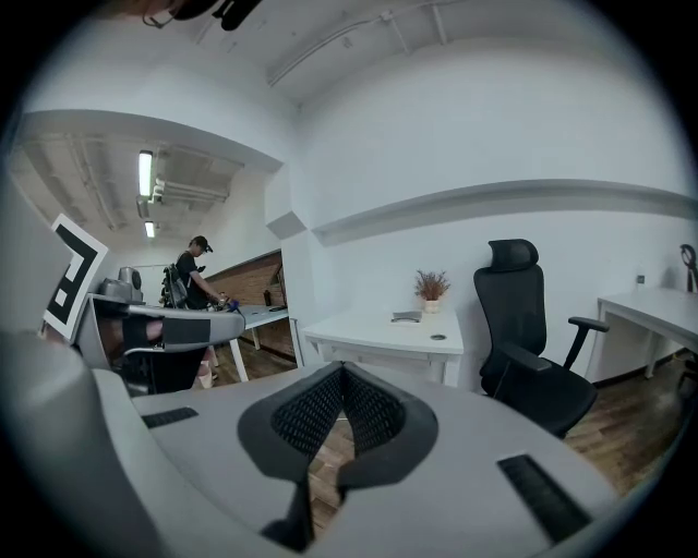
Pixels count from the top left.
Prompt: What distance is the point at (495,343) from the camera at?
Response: It's 25.0 in away.

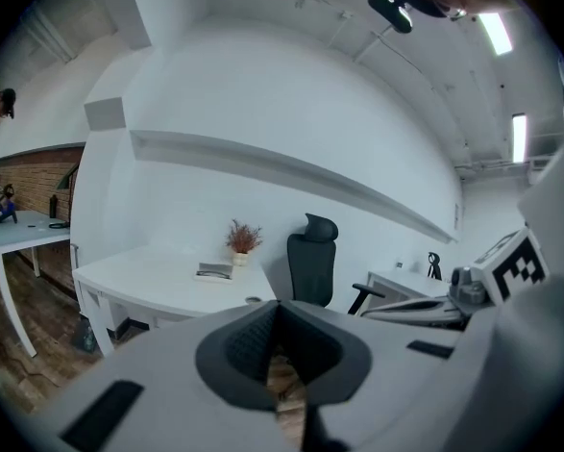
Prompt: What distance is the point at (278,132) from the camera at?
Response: It's 33.1 in away.

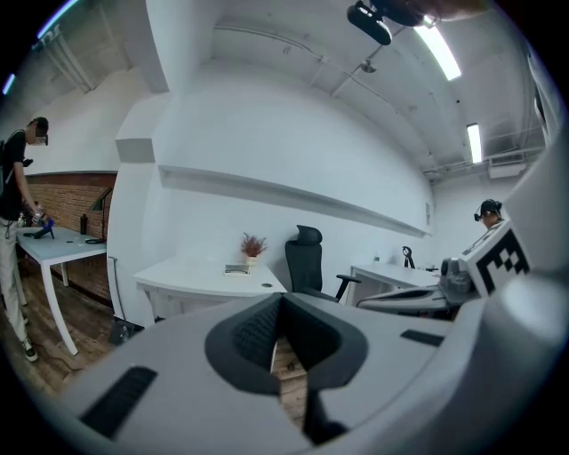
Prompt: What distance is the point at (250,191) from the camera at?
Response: It's 47.6 in away.

